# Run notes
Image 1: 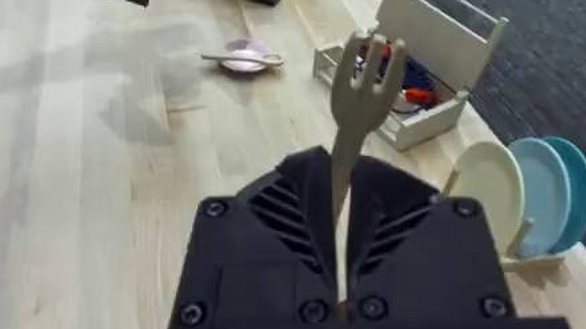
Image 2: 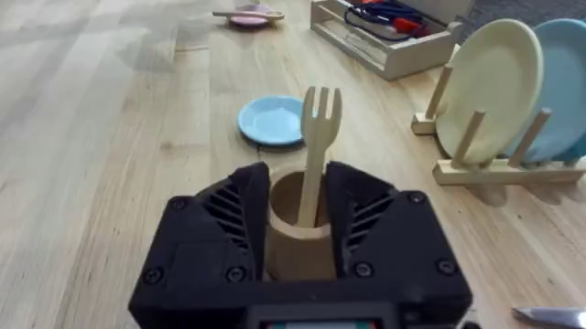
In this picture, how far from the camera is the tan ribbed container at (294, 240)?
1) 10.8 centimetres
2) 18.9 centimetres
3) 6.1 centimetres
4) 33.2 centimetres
2) 18.9 centimetres
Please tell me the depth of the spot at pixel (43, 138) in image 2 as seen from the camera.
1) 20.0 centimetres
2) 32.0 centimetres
2) 32.0 centimetres
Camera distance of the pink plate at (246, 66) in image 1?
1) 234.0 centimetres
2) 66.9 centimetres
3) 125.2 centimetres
2) 66.9 centimetres
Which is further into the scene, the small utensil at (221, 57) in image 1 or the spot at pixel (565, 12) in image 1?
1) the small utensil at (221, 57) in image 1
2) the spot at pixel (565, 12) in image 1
2) the spot at pixel (565, 12) in image 1
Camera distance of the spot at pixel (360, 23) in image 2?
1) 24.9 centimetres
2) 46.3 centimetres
2) 46.3 centimetres
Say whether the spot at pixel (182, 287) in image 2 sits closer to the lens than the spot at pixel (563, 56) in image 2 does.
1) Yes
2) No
1) Yes
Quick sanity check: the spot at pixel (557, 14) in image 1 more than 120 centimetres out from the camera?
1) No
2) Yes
2) Yes
